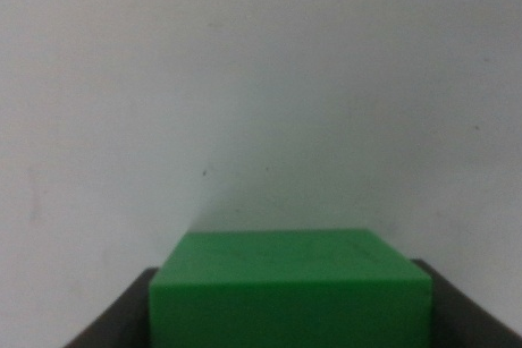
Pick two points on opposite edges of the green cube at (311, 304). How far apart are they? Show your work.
Actual span ~ 5.1 cm
Endpoints: (150, 304), (430, 304)
Span in the image = 430 - 150 = 280 px
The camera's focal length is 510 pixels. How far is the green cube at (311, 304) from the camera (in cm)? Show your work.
Depth = focal length * actual span / span in the image = 510 * 5.1 / 280 = 9.3 cm
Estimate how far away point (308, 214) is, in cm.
13.9
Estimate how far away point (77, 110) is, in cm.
13.5
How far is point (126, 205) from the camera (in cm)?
13.7
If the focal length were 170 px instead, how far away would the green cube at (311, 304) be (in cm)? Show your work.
Depth = focal length * actual span / span in the image = 170 * 5.1 / 280 = 3.1 cm
